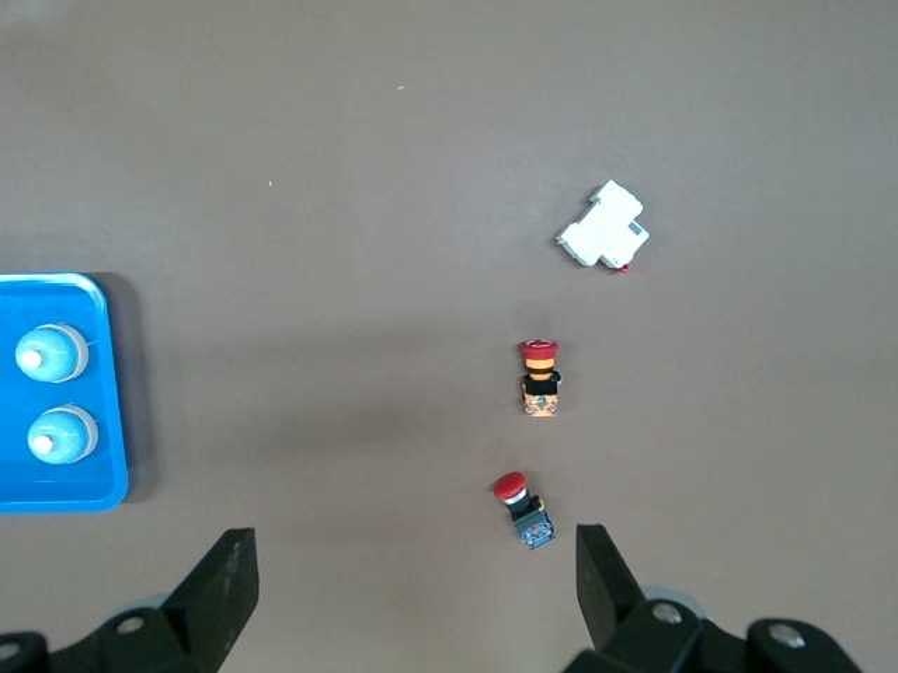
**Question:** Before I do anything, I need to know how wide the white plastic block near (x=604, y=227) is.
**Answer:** I'd say 83 millimetres.

